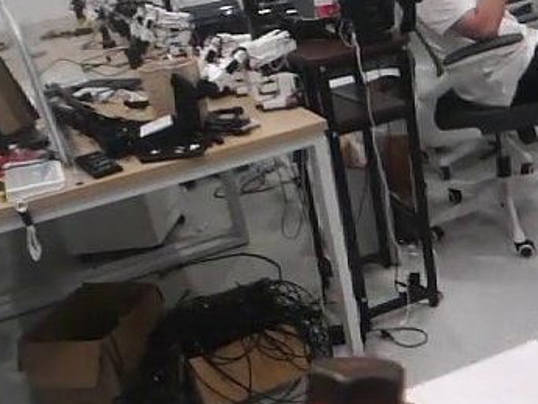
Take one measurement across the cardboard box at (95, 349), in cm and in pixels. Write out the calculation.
Actual size ≈ 31.7 cm
Edge pixels: (36, 326), (139, 367)
Size in the image = √((139 − 36)² + (367 − 326)²) = 111 px
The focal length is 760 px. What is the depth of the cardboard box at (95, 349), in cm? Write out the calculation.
Distance = focal length × actual size ÷ size in the image = 760 × 31.7 ÷ 111 = 217.0 cm
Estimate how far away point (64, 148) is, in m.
1.895
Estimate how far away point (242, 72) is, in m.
1.988
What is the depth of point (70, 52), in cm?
336.2
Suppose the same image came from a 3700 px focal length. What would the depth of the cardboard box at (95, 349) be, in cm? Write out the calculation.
Distance = focal length × actual size ÷ size in the image = 3700 × 31.7 ÷ 111 = 1056.7 cm
